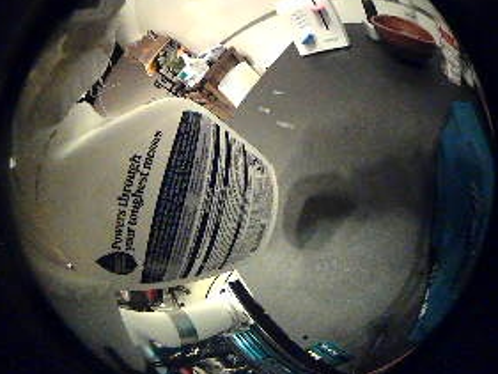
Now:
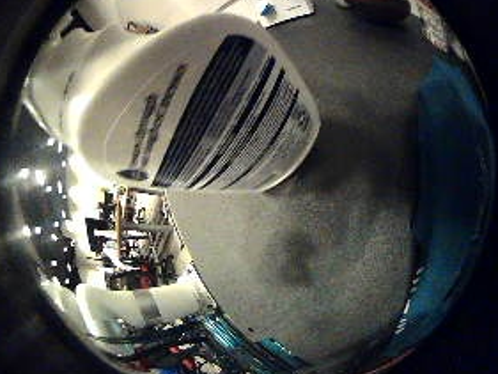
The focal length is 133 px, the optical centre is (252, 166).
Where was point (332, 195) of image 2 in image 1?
[382, 223]
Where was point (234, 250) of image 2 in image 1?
[300, 272]
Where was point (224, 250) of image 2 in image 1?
[288, 273]
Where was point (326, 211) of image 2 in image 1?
[379, 235]
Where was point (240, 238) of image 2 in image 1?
[306, 261]
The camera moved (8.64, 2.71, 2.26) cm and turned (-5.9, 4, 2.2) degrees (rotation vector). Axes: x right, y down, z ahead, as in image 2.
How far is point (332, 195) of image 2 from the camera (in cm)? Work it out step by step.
In image 1: (382, 223)
Lens distortion: too large to triangulate
Estimated depth ≈ 11.1 cm
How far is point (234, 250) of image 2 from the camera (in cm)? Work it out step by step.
In image 1: (300, 272)
Lens distortion: too large to triangulate
Estimated depth ≈ 15.2 cm
